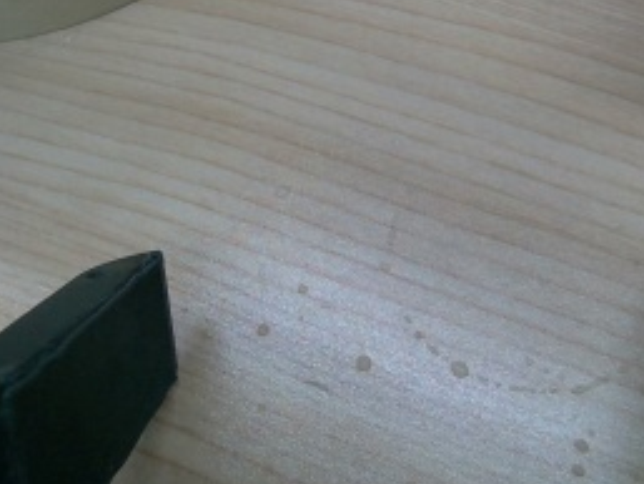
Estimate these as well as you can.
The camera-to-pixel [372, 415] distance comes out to 9.3 centimeters.
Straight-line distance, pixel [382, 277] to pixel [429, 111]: 4.1 centimeters.
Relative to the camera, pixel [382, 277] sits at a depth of 10.4 centimeters.
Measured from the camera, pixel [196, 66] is 13.2 centimeters away.
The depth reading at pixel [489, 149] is 11.4 centimeters.
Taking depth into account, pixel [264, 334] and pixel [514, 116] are 7.1 centimeters apart.
